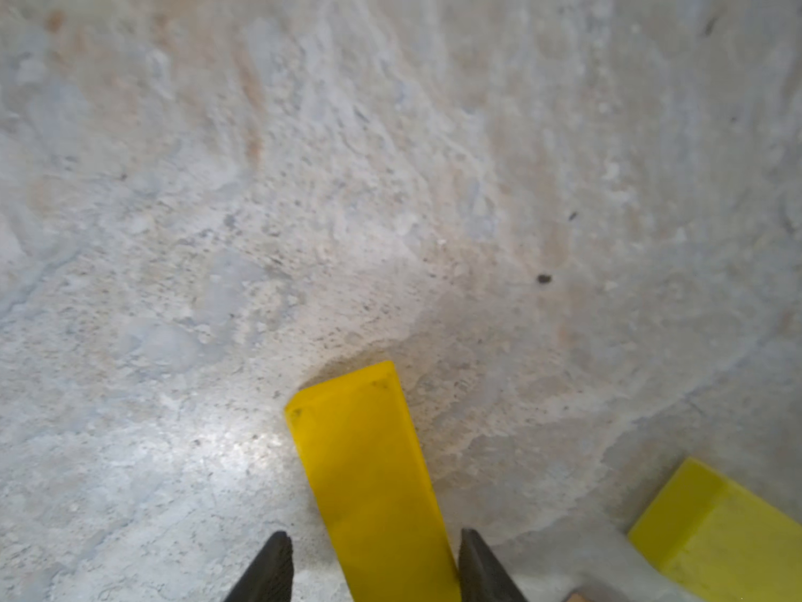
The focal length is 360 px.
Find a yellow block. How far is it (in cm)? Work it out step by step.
Pixel: (380, 445)
Opposite edges: (328, 531), (435, 497)
Span in the image = √((435 − 328)² + (531 − 497)²) = 112 px
Real span ≈ 2.9 cm
Distance from the camera = focal length × real span ÷ span in the image = 360 × 2.9 ÷ 112 = 9.3 cm
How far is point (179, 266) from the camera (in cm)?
10.0
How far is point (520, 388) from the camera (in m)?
0.103
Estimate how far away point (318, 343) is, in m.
0.102
